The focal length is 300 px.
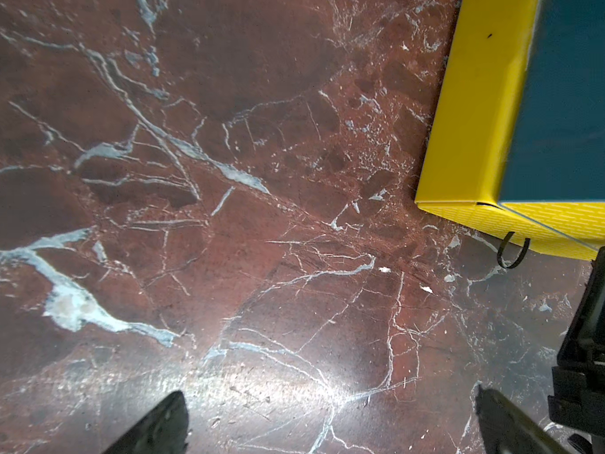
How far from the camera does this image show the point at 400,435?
10.04 inches

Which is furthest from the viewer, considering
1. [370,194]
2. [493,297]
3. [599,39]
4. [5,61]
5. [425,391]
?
[493,297]

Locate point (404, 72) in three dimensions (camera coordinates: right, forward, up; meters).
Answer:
(0.083, 0.234, 0.116)

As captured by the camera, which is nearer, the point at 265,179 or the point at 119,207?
the point at 119,207

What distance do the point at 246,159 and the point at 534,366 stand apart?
1.241 feet

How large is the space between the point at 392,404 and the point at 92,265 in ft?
0.795

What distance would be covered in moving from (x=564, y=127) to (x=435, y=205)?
0.283 feet

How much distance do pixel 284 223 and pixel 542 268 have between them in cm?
30.5

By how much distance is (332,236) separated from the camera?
222 millimetres

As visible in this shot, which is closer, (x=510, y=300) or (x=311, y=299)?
(x=311, y=299)

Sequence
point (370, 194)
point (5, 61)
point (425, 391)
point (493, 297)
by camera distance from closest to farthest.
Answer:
point (5, 61) → point (370, 194) → point (425, 391) → point (493, 297)

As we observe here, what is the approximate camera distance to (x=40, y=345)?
0.171m

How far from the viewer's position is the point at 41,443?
0.174 metres

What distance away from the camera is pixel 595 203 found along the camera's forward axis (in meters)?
0.118

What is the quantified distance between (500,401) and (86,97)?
22.2cm

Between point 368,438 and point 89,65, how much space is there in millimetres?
308

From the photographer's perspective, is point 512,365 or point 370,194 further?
point 512,365

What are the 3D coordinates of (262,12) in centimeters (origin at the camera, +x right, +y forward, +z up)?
(-2.5, 19.7, 12.9)

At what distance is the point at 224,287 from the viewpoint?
0.200 m

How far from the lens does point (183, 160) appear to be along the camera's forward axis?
18.8 centimetres

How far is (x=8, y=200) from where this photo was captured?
6.47 inches

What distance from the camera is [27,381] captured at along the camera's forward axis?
0.171 meters

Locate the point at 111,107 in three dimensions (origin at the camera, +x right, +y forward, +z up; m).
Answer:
(-0.103, 0.175, 0.061)
